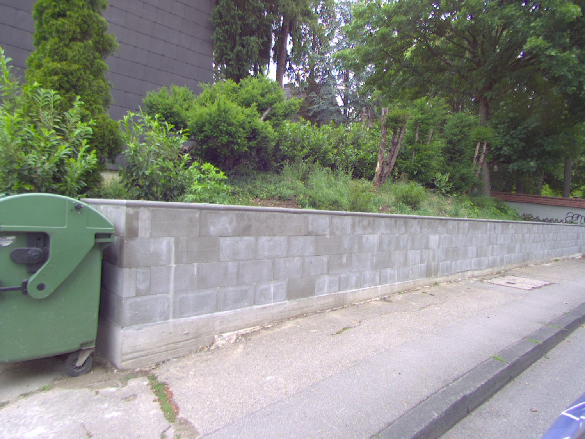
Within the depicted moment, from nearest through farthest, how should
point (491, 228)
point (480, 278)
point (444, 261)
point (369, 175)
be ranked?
point (444, 261), point (480, 278), point (491, 228), point (369, 175)

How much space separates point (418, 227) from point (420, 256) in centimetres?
48

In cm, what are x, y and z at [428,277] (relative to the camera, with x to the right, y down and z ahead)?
(242, 100, 712)

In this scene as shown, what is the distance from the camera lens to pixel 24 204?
2603 millimetres

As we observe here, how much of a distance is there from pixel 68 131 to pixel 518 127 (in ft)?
59.6

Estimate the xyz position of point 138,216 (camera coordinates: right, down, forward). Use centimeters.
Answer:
(-133, -2, 326)

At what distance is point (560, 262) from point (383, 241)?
29.2 feet

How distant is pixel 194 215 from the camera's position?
12.0ft

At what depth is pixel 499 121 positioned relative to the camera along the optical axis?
19.1m

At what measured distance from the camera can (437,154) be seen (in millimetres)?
14027

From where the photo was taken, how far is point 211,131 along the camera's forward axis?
614cm

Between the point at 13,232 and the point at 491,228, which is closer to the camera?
the point at 13,232

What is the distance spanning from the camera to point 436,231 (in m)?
7.23

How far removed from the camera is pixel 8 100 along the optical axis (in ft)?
13.2

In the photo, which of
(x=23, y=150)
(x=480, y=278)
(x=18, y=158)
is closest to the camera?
(x=18, y=158)

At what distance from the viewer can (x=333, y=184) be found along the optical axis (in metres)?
8.94

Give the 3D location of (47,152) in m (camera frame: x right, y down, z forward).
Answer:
(-2.74, -0.72, 4.15)

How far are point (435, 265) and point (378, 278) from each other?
6.13ft

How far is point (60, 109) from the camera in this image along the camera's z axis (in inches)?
179

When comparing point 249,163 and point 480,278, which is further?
point 249,163

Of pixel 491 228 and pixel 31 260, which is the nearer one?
pixel 31 260

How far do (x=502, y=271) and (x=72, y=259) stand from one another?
9.46 meters

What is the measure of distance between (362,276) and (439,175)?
9158 millimetres
